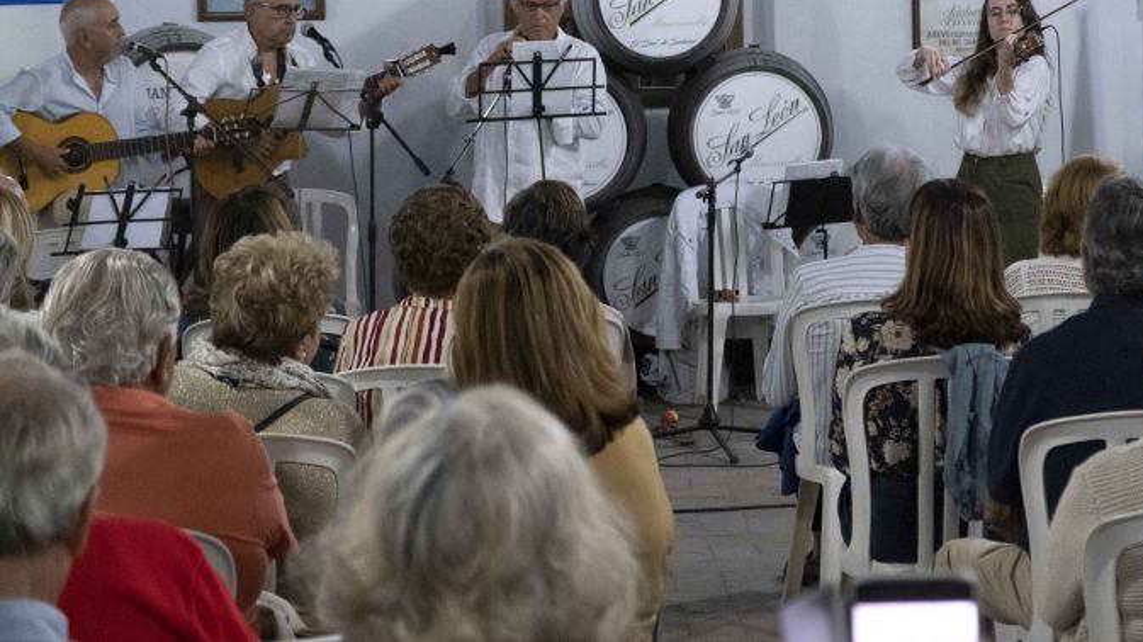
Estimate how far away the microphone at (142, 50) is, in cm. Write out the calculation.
Opposite edges: (123, 39), (161, 57)
Physical size parallel to the image plane ≈ 15.2 cm
Apparent size = √((161 − 123)² + (57 − 39)²) = 42 px
Focal length ≈ 1960 px
Depth = focal length × physical size ÷ apparent size = 1960 × 15.2 ÷ 42 = 709.3 cm
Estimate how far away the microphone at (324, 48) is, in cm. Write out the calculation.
Opposite edges: (304, 24), (342, 67)
Physical size parallel to the image plane ≈ 22.2 cm
Apparent size = √((342 − 304)² + (67 − 24)²) = 57 px
Depth = focal length × physical size ÷ apparent size = 1960 × 22.2 ÷ 57 = 763.4 cm
